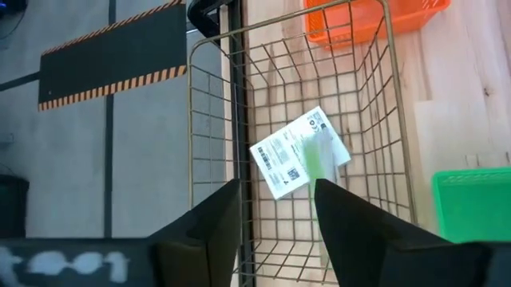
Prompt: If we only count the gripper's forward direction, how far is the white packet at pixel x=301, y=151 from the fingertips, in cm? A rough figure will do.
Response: 23

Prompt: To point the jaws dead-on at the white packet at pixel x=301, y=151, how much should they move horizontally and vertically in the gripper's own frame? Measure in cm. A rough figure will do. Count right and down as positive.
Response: (5, 7)

